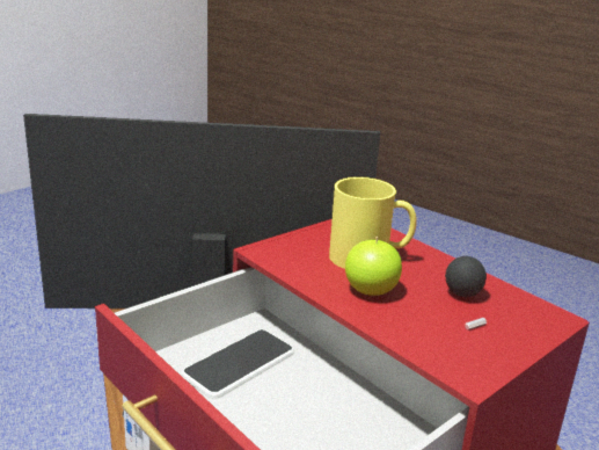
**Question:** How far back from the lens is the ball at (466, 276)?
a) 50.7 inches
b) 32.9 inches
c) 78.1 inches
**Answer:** b

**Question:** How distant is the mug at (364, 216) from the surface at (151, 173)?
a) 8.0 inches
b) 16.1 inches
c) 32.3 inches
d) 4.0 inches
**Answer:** b

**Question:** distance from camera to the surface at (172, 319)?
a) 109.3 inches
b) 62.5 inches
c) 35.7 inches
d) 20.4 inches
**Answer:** c

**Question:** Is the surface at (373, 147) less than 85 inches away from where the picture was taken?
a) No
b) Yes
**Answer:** b

